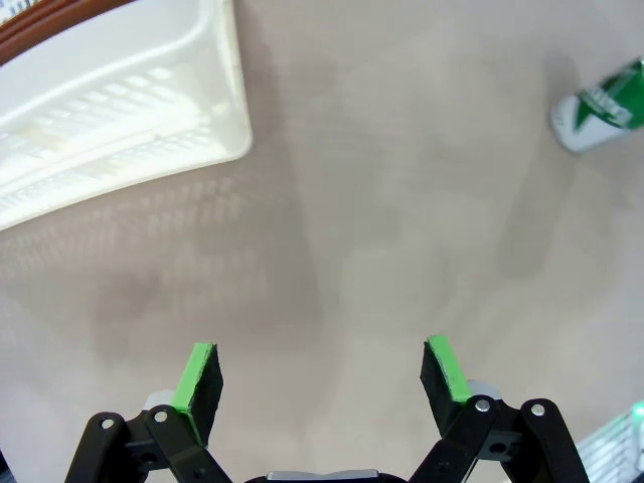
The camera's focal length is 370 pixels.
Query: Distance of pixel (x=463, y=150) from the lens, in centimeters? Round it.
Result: Maybe 29 centimeters.
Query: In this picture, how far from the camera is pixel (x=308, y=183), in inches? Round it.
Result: Its depth is about 11 inches.
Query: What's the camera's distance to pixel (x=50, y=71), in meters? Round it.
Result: Roughly 0.09 meters.
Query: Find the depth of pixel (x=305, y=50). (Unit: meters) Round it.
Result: Pixel (x=305, y=50) sits about 0.28 meters away.
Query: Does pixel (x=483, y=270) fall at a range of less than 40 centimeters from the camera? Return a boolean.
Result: true
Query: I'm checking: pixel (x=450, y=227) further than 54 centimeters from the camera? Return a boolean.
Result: false
